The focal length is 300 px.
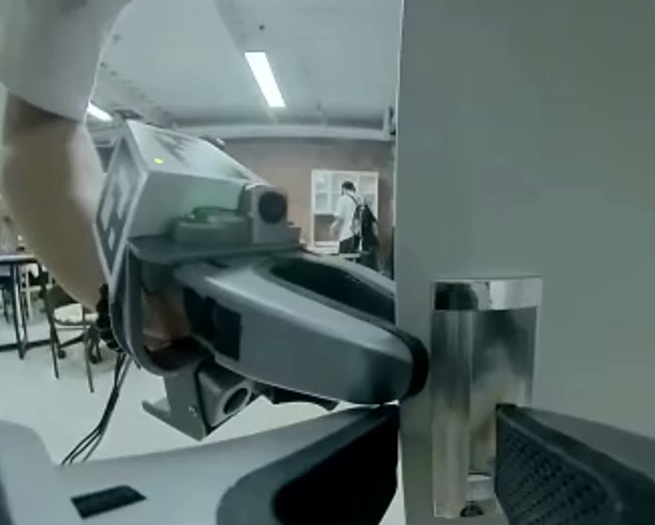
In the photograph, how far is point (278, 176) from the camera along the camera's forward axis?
487.4 cm

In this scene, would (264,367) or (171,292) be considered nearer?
(264,367)

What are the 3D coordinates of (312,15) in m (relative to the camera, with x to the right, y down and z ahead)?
(-0.313, -2.249, 2.450)

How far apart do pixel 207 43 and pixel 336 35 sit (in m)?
1.362

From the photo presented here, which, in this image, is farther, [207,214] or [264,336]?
[207,214]

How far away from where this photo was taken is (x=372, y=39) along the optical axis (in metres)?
2.722

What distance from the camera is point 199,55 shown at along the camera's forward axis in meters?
3.129

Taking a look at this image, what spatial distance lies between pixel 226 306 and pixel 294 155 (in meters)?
5.007

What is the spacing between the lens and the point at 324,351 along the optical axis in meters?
0.100

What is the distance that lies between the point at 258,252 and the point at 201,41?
3791mm

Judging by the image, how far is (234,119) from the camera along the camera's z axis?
4701 millimetres

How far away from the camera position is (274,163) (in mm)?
4869

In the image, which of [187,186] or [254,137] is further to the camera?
[254,137]

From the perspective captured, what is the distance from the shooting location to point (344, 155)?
4675 millimetres

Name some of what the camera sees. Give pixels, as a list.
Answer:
- handle (463, 391)

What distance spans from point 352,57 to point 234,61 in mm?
1357

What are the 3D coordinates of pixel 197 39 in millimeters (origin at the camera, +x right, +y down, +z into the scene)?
(-1499, -2204, 2832)

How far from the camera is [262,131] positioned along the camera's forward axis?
15.544 ft
